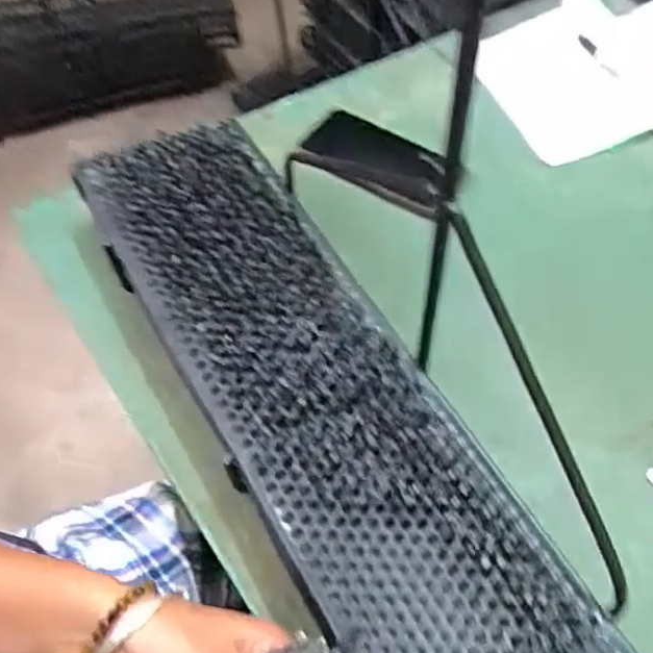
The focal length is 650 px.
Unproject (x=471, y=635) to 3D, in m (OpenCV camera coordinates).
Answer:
(0.085, 0.184, 0.356)

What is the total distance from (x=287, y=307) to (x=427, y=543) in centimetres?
19.5

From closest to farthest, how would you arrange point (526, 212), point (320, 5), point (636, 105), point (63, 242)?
point (63, 242), point (526, 212), point (636, 105), point (320, 5)

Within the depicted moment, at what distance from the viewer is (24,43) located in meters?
1.764

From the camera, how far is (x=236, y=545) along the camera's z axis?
0.456 metres

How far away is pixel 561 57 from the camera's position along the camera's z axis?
826mm

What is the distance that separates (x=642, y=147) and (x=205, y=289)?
0.482m

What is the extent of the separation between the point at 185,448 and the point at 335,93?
0.410 metres

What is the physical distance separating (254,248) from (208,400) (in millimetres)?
122

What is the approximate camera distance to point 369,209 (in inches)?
25.78

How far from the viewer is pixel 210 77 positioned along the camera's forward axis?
5.898 ft

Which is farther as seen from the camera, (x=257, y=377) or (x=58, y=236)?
(x=58, y=236)

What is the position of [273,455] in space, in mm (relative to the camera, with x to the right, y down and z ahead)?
(-34, 87, 433)

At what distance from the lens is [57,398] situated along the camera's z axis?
1.270m

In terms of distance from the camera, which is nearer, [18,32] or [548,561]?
[548,561]

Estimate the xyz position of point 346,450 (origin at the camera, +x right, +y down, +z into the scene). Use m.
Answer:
(0.014, 0.082, 0.416)

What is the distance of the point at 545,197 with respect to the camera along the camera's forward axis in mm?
699

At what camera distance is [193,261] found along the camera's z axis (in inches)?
20.05

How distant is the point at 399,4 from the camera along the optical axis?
1.355 metres

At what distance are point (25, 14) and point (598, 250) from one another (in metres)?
1.554

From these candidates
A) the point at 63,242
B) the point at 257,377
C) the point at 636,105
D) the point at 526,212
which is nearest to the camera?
the point at 257,377

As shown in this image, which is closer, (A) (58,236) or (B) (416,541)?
(B) (416,541)

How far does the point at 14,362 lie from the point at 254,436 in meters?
1.037
